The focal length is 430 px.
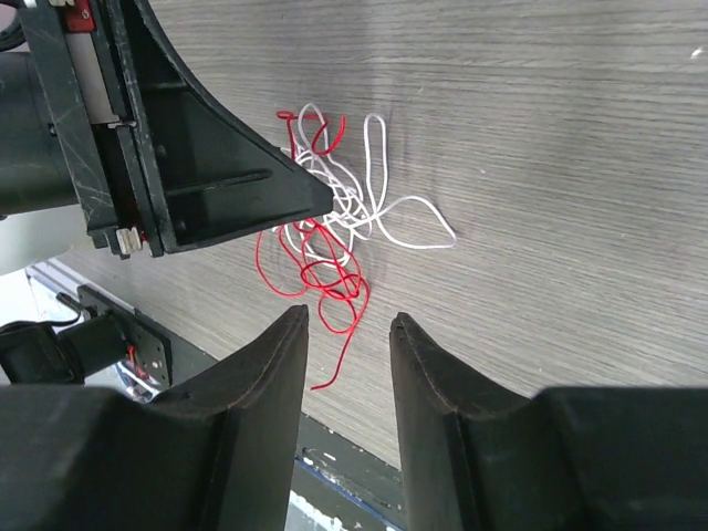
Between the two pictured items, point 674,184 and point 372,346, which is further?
point 372,346

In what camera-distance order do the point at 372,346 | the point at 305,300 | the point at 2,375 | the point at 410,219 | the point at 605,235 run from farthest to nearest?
the point at 2,375 → the point at 305,300 → the point at 372,346 → the point at 410,219 → the point at 605,235

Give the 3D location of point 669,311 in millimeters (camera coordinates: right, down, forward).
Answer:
(139, 20, 190)

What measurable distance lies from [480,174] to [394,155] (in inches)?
2.01

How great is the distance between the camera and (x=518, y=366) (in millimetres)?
242

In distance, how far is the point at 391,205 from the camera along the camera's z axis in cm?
25.7

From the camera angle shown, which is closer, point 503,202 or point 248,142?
point 248,142

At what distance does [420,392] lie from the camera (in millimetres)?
85

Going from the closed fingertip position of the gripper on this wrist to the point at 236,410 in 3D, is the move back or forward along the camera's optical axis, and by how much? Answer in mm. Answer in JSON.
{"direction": "back", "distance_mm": 86}

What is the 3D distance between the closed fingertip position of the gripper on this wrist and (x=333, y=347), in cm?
18.4

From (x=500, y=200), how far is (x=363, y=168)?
84 mm

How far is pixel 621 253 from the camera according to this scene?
0.636 ft

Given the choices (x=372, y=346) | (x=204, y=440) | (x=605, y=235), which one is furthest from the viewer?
(x=372, y=346)

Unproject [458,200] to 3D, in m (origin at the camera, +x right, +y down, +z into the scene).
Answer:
(0.055, -0.034, 0.231)

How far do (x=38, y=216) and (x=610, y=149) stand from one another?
47.1 cm

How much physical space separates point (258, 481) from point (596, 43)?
199 mm

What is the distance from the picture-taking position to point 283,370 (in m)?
0.101

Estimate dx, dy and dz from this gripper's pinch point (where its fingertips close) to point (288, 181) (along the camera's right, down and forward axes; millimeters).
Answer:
(-28, -56, 47)

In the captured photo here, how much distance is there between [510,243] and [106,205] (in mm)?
182

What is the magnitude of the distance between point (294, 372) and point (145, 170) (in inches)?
3.69

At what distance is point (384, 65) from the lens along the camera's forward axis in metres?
0.231

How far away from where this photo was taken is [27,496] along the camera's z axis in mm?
30

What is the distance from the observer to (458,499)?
0.211ft

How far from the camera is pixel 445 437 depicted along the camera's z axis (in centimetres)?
6.2

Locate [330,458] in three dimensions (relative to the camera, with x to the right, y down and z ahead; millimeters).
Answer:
(-22, 168, 375)

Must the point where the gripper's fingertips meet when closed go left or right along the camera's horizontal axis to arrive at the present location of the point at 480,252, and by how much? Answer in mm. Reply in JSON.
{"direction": "right", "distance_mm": 70}

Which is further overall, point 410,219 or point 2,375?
point 2,375
